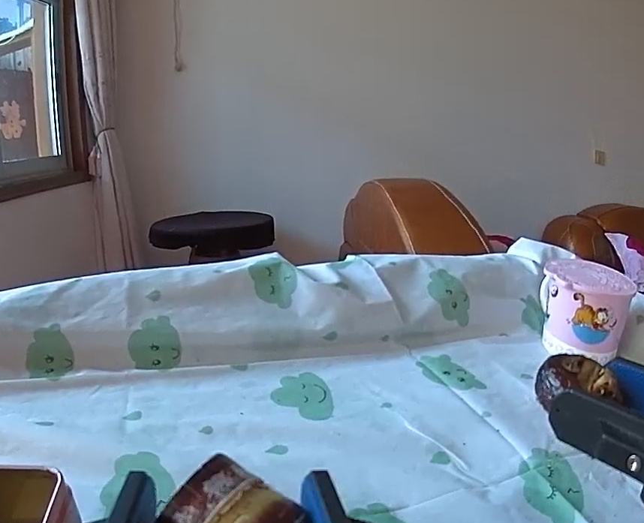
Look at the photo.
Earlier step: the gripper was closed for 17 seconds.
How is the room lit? Soft daylight seems to come from the window on the left.
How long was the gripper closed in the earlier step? 17 seconds
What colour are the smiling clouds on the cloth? Light green
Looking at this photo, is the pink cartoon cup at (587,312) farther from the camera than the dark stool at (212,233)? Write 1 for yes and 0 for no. 0
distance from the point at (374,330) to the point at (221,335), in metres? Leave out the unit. 0.13
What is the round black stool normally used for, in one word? Sitting
